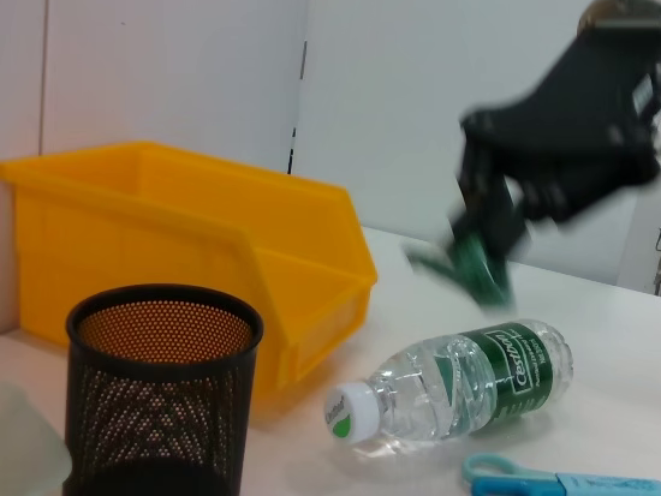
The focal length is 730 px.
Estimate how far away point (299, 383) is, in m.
0.49
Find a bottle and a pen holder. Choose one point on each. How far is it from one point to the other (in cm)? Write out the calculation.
Bottle: pixel (451, 381), depth ≈ 42.8 cm
Pen holder: pixel (162, 389), depth ≈ 29.2 cm
Difference in the image plane ≈ 13.1 cm
Depth difference = 42.8 - 29.2 = 13.6 cm
Distance = sqrt(difference in the image plane^2 + depth difference^2) = sqrt(13.1^2 + 13.6^2) = 18.9 cm
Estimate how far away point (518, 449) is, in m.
0.46
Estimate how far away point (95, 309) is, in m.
0.33
